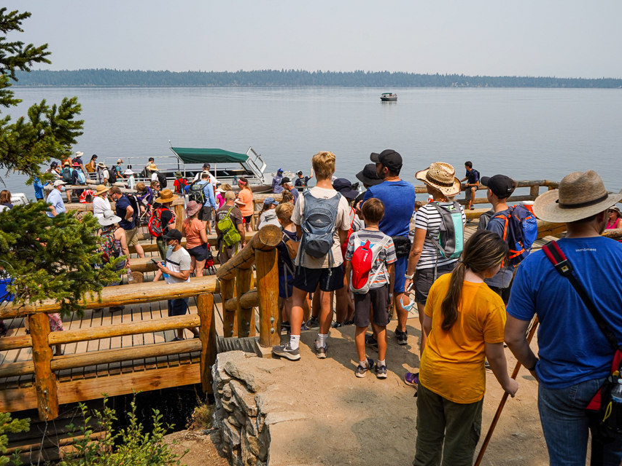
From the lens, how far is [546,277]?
232cm

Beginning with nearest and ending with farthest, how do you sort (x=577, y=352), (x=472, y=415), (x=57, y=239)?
(x=577, y=352)
(x=472, y=415)
(x=57, y=239)

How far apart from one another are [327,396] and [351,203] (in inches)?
130

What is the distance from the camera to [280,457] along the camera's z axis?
11.4 ft

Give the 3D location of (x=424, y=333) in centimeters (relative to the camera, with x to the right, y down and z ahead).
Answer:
(71, 63, 322)

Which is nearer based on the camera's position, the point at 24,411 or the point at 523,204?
the point at 523,204

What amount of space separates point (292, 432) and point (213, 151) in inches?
915

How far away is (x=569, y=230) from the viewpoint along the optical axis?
2.39 metres

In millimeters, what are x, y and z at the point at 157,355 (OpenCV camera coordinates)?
(-1626, 1306, 5529)

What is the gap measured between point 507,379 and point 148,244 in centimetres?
843

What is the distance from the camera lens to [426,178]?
4.32 metres

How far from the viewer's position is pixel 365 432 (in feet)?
12.1

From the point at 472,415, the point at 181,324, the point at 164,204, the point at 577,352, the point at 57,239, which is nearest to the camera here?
the point at 577,352

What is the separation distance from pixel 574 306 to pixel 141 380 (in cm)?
477

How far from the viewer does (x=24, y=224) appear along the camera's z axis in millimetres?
3293

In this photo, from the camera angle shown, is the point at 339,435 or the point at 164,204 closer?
the point at 339,435

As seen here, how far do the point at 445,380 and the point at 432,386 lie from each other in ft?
0.31

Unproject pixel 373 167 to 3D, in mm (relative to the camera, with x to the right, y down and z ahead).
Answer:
(729, -758, 5975)

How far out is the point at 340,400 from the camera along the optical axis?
4050 millimetres

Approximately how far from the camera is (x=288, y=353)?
15.0ft

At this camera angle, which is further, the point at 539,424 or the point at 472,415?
the point at 539,424

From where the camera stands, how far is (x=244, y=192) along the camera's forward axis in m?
9.66

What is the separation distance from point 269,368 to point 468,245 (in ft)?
7.73
